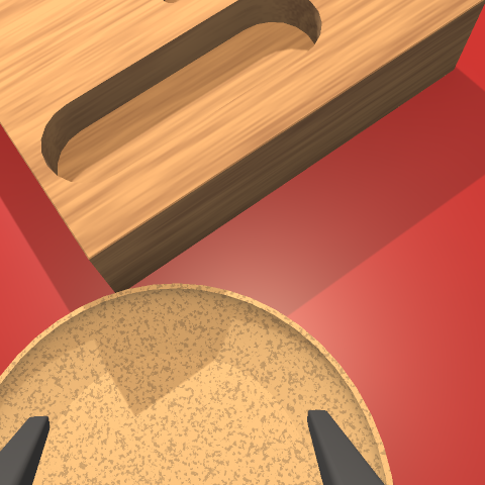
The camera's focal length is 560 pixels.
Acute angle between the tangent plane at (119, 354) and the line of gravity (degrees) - 69 degrees
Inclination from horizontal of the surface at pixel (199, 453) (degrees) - 0 degrees
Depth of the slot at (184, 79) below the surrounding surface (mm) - 22 millimetres
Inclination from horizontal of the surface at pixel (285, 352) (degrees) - 30 degrees
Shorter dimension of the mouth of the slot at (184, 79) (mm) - 47 millimetres
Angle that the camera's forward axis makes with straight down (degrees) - 23 degrees
